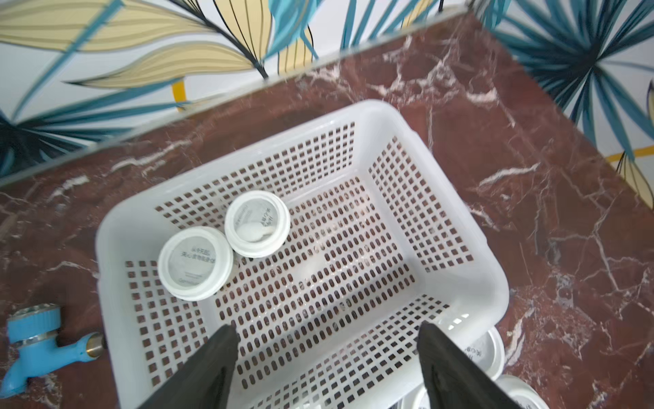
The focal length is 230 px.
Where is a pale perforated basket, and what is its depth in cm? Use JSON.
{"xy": [385, 261], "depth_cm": 32.8}
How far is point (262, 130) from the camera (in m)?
0.386
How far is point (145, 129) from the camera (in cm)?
38.5
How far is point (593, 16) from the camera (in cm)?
41.0
